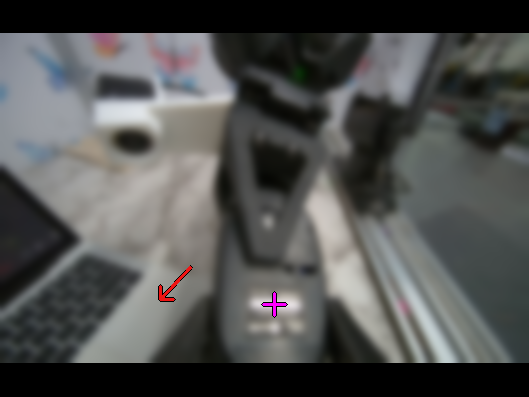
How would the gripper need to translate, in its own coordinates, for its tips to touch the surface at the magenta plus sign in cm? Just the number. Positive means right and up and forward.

(0.3, 2.5, -1.7)

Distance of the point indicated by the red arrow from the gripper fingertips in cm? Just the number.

17.1

